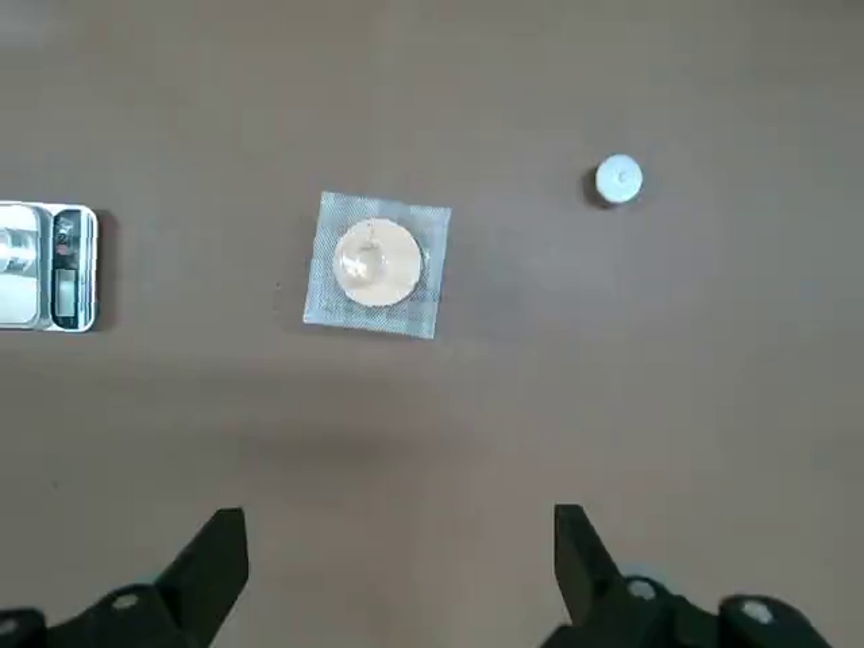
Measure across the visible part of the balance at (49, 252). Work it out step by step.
Real span ≈ 14.8 cm
Opposite edges: (48, 329), (50, 203)
Span in the image = sqrt((50 - 48)^2 + (329 - 203)^2) = 126 px
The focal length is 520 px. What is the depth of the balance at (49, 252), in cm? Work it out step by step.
Distance = focal length * real span / span in the image = 520 * 14.8 / 126 = 61.1 cm
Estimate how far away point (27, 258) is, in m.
0.60
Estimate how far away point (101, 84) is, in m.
0.62
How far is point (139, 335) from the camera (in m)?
0.63
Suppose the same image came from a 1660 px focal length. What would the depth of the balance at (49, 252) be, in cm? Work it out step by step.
Distance = focal length * real span / span in the image = 1660 * 14.8 / 126 = 195.0 cm
